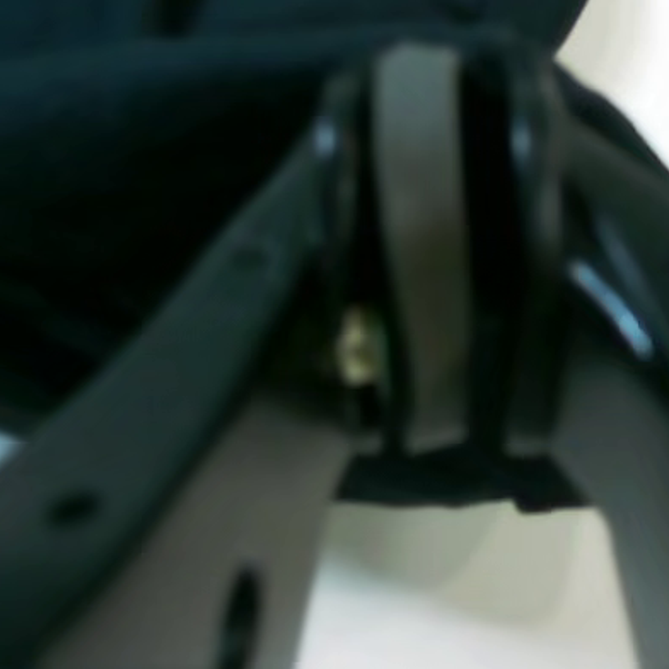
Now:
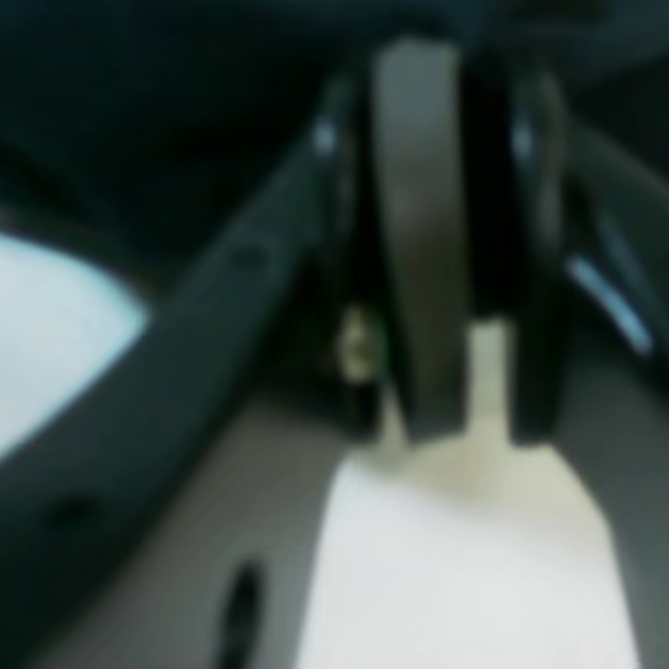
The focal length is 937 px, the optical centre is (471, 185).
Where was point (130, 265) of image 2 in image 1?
hidden
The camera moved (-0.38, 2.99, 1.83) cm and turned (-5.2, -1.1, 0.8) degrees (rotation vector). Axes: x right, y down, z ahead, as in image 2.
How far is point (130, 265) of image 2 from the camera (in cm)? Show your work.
In image 1: hidden, so can't triangulate
Depth: about 20.5 cm
